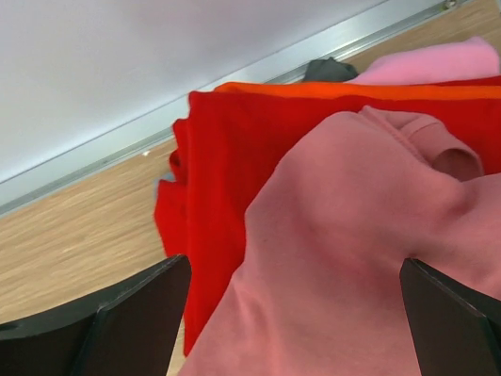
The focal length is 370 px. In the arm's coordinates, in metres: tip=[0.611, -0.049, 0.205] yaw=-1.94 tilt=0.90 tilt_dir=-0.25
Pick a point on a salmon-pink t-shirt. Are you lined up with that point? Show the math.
Salmon-pink t-shirt: at (335, 231)
Where the gripper would land if lowered vertically: (299, 262)
Gap right in the picture ≈ 0.016 m
Gap up in the picture ≈ 0.015 m
Picture right, in the arm's axes = (cos(yaw), sin(yaw)) = (cos(-1.94), sin(-1.94)) = (-0.361, -0.933)
Picture up, in the arm's axes = (-sin(yaw), cos(yaw)) = (0.933, -0.361)
Move = gap right × picture right + gap up × picture up = 0.016 × (-0.361, -0.933) + 0.015 × (0.933, -0.361) = (0.008, -0.020) m
New position = tip + move = (0.611, -0.049) + (0.008, -0.020) = (0.619, -0.069) m
Length of the move = √(0.008² + (-0.020)²) = 0.022 m
Lined up (within 0.02 m)? 0.022 ≥ 0.02, so no
